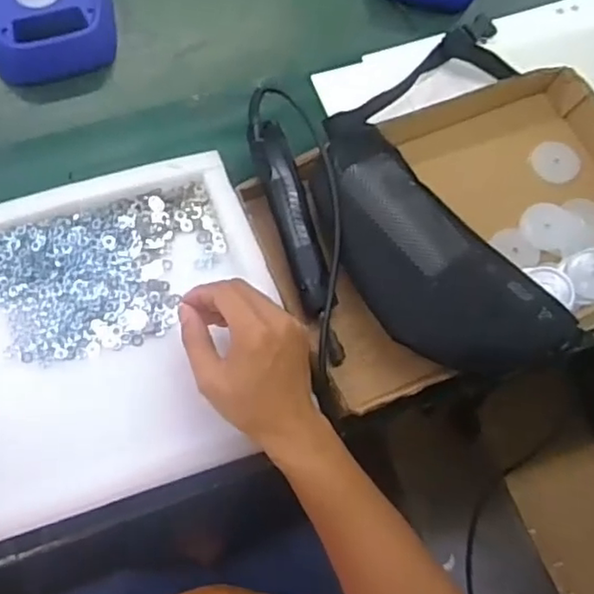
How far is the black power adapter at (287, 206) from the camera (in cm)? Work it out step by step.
Endpoints: (261, 121), (324, 308)
Actual size: about 19.1 cm
Size in pixels = sqrt((324 - 261)^2 + (308 - 121)^2) = 197 px
Focal length: about 620 px
Depth = focal length * actual size / size in pixels = 620 * 19.1 / 197 = 60.1 cm
